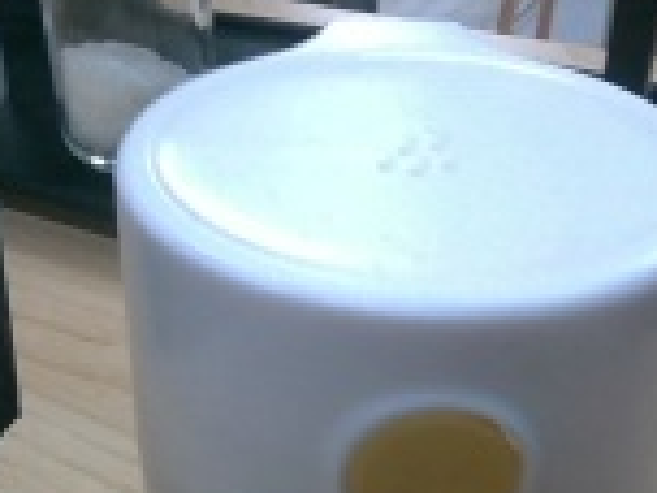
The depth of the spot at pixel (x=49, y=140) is 14.7 in.
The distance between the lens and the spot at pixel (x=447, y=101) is 4.0 in.
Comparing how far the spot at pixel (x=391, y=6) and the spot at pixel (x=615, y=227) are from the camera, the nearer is the spot at pixel (x=615, y=227).
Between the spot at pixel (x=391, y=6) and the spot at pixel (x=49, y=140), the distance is 99.2 in.
